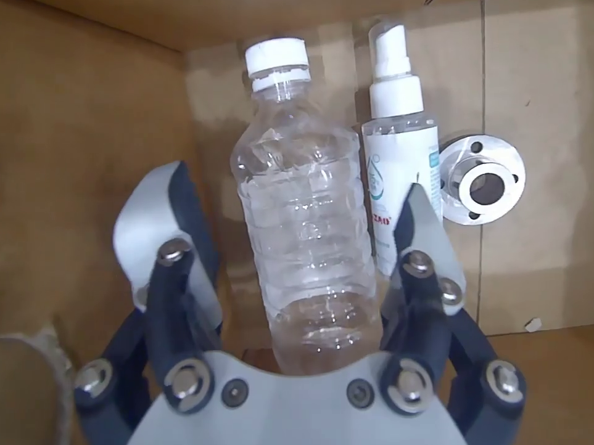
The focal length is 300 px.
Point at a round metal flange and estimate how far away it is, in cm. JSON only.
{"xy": [482, 172], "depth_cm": 15.7}
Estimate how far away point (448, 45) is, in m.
0.166
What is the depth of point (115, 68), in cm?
12.8
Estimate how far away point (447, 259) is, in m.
0.091
